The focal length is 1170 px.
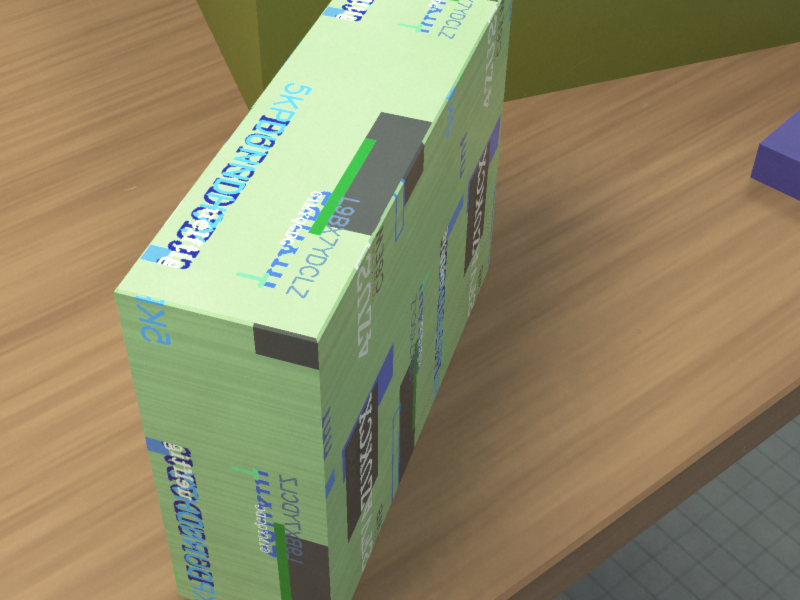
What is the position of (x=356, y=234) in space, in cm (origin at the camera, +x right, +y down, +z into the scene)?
(-1.2, -1.8, 32.6)

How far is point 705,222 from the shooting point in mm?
563

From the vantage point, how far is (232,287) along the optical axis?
309mm

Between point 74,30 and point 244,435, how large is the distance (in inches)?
16.84

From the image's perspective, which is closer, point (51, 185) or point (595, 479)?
point (595, 479)

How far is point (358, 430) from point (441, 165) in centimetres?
9.3

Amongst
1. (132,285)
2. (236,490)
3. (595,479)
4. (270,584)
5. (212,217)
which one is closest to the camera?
(132,285)

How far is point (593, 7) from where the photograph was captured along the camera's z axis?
2.016 feet

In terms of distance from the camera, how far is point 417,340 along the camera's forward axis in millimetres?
417

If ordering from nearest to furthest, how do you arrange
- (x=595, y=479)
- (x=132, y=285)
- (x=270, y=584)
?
(x=132, y=285) < (x=270, y=584) < (x=595, y=479)

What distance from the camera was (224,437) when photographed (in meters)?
0.337

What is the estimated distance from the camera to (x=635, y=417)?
1.552 ft

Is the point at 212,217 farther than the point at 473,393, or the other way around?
the point at 473,393

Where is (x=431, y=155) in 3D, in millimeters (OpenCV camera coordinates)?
(10, -46, 371)

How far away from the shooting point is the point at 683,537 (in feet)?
4.944

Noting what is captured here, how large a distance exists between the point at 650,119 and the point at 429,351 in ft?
0.815

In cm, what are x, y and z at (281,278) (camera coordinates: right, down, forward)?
(-3.2, -0.6, 31.2)

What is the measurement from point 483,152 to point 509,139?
0.518ft

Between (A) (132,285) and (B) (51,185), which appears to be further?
(B) (51,185)

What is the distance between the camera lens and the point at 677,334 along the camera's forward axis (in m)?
0.508

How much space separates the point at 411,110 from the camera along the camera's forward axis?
0.370m

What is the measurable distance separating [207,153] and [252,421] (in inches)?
11.73

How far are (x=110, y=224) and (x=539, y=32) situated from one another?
9.53 inches
